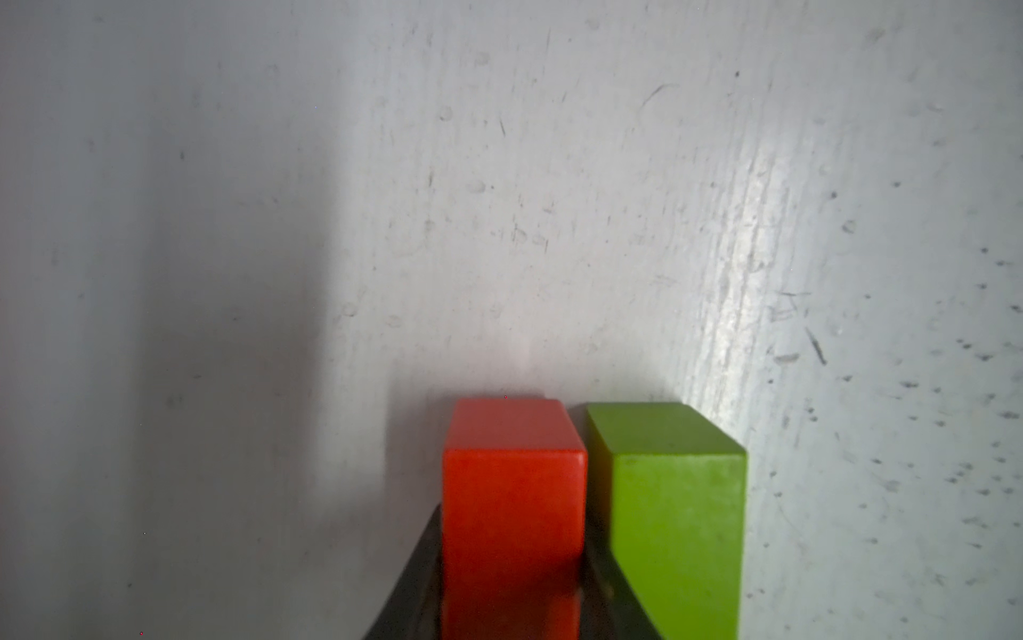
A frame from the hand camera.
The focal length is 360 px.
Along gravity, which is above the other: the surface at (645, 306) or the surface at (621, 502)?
surface at (621, 502)
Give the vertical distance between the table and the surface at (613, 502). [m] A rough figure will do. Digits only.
0.03
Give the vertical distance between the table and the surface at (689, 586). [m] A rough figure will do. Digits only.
0.03
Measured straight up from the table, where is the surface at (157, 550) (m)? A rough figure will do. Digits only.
0.00
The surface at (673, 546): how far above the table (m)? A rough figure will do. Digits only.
0.03
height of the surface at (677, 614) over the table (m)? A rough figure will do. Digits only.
0.03
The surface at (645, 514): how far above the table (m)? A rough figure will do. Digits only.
0.03
